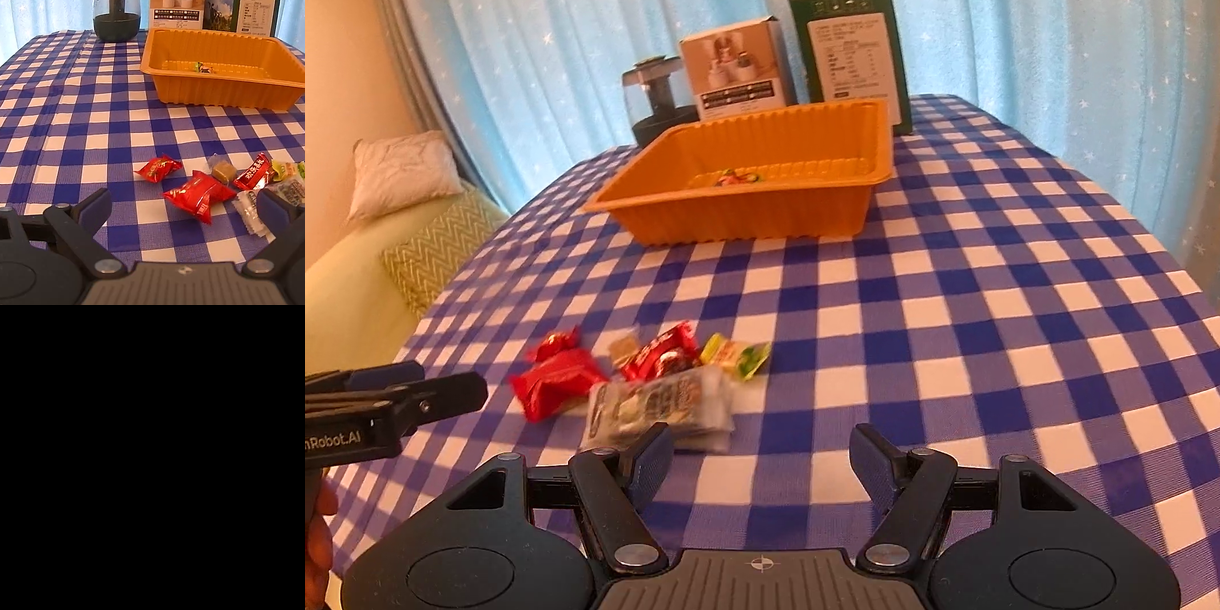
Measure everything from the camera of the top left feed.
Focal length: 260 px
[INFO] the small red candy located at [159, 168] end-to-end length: 4 cm
